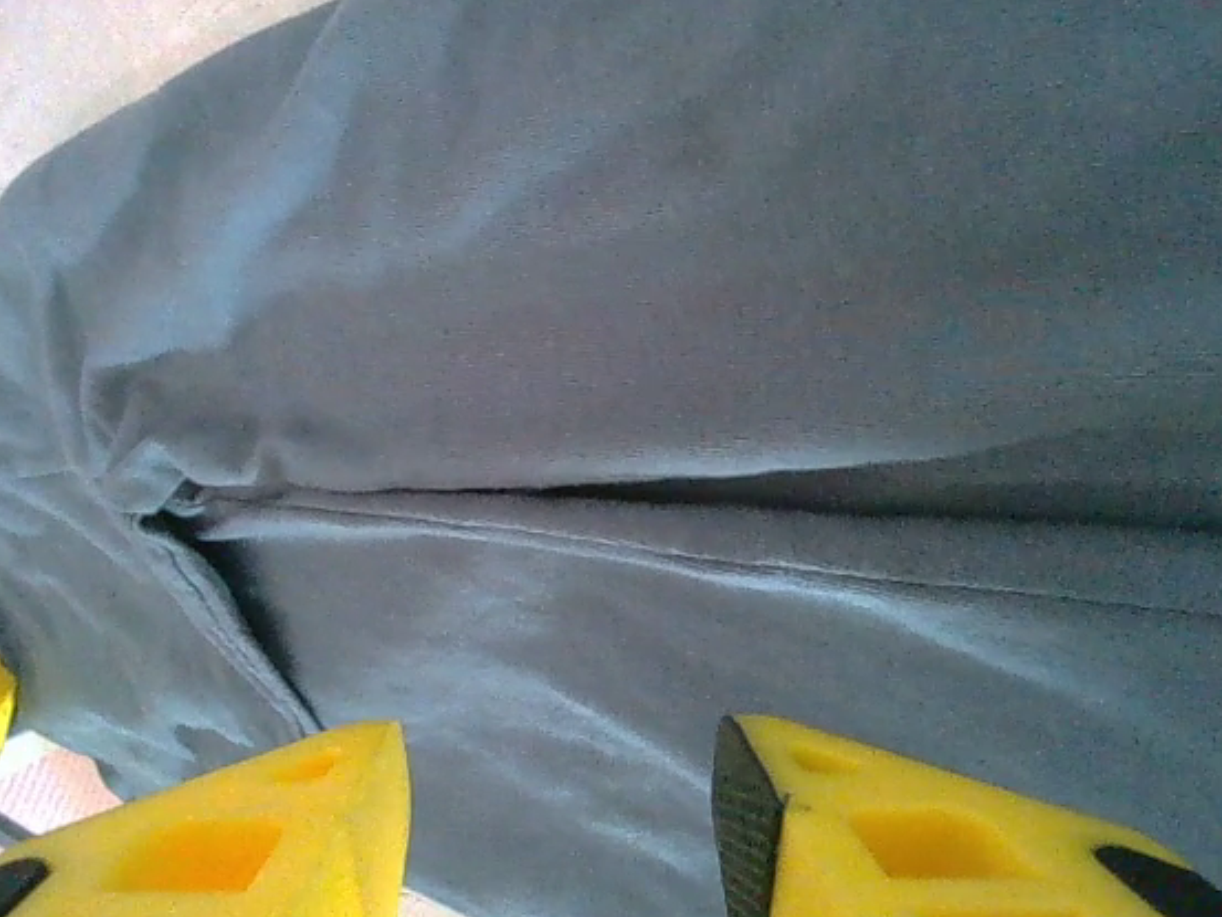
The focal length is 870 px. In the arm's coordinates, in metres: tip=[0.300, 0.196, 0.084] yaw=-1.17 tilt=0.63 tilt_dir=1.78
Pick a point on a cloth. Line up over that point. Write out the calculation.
Cloth: pixel (652, 321)
Where the gripper would land: (805, 521)
Offset right in the image ≈ -0.032 m
Offset up in the image ≈ 0.031 m
Image right, in the arm's axes = (cos(yaw), sin(yaw)) = (cos(-1.17), sin(-1.17)) = (0.390, -0.921)
Image up, in the arm's axes = (-sin(yaw), cos(yaw)) = (0.921, 0.390)
Move = offset right · image right + offset up · image up = -0.032 · (0.390, -0.921) + 0.031 · (0.921, 0.390) = (0.016, 0.042) m
New position = tip + move = (0.300, 0.196) + (0.016, 0.042) = (0.316, 0.238) m
Length of the move = √(0.016² + 0.042²) = 0.045 m
Lined up to begin with (within 0.02 m)? 0.045 ≥ 0.02, so no
